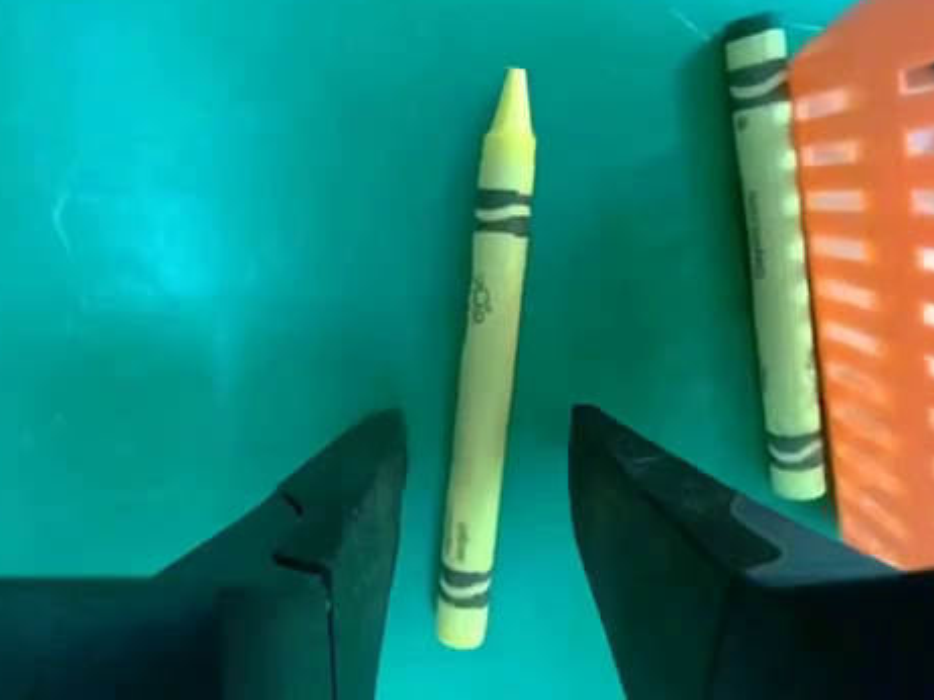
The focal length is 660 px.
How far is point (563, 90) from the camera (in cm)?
10.4
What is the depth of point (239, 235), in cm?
10.2
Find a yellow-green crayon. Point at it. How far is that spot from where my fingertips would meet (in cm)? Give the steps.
Where the fingertips would meet: pixel (497, 443), depth ~ 10.9 cm
Yellow-green crayon: pixel (504, 201), depth ~ 9.9 cm
Ahead = object depth - fingertip depth = 9.9 - 10.9 = -1.0 cm
Right of the fingertips ~ 0.0 cm
Down from the fingertips ~ -3.8 cm
Total distance = sqrt(ahead**2 + right**2 + down**2) = sqrt((-1.0)**2 + 0.0**2 + (-3.8)**2) = 3.9 cm
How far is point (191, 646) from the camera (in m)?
0.034
